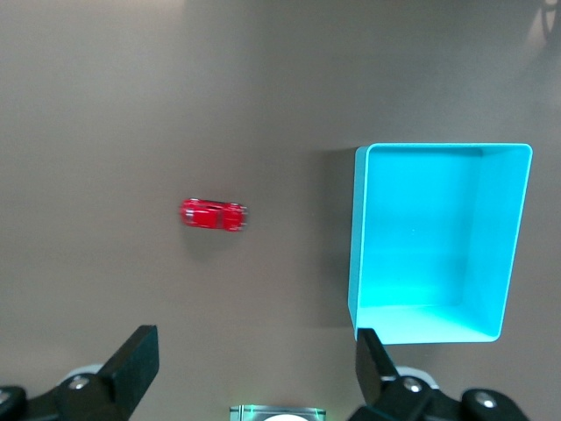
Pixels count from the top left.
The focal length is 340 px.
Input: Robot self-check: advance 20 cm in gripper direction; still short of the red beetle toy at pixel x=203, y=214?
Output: Yes
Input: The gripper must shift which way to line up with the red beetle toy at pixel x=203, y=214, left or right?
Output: left
